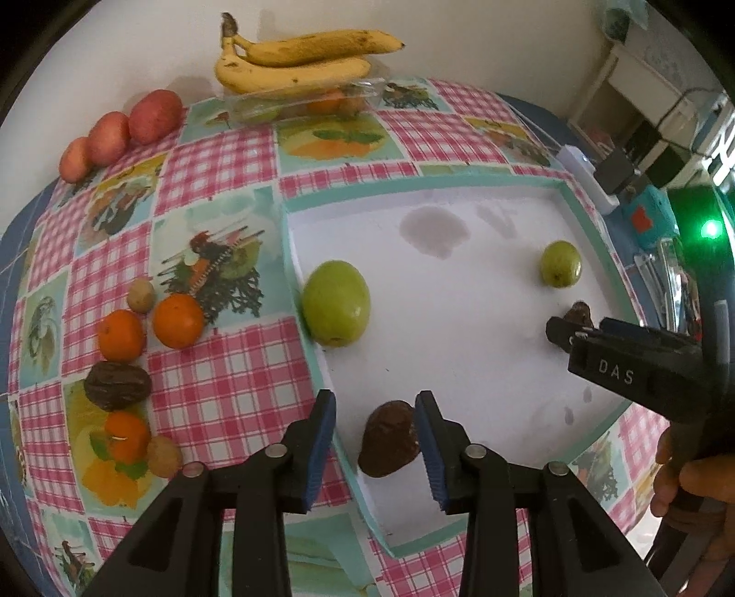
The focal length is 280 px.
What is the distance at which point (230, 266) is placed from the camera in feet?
0.610

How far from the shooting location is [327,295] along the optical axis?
0.148m

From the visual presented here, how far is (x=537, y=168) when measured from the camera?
26.7cm

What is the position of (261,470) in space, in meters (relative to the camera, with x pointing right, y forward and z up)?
(-0.029, 0.064, -0.039)

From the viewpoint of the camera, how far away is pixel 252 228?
197mm

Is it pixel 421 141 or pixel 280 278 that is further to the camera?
pixel 421 141

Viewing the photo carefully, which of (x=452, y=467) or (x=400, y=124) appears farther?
(x=400, y=124)

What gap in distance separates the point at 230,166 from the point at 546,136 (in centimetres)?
46.2

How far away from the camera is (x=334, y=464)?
0.154m

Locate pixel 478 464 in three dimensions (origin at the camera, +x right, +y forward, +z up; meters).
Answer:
(0.029, 0.067, -0.039)

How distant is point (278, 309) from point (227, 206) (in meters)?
0.107

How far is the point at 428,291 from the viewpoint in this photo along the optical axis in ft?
0.641

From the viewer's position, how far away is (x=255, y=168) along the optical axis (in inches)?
8.36

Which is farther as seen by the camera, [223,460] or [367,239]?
[367,239]

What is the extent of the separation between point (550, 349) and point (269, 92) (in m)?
0.341

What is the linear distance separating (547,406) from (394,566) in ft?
0.521

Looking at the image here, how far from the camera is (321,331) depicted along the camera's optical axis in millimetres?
149

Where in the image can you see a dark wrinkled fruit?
[117,386]

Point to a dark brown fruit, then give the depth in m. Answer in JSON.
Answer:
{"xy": [388, 439], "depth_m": 0.138}
